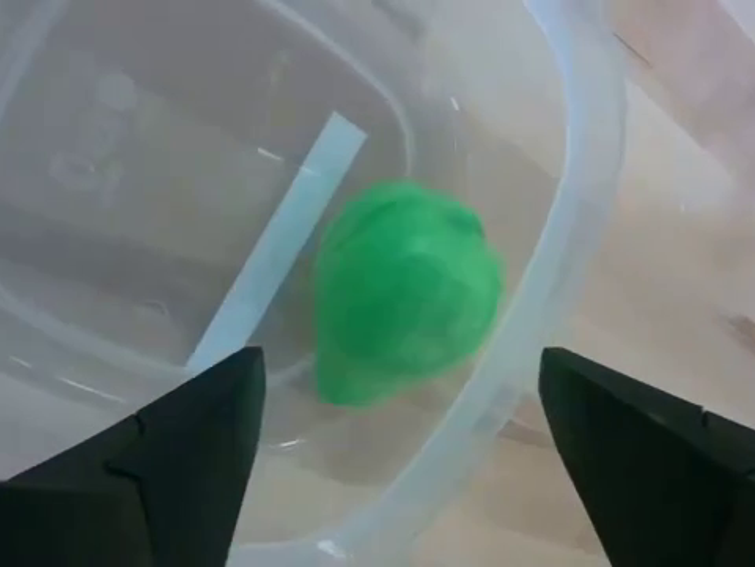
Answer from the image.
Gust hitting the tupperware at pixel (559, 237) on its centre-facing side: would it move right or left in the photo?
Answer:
right
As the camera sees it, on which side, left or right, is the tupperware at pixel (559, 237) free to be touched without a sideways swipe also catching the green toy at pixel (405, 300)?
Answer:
right
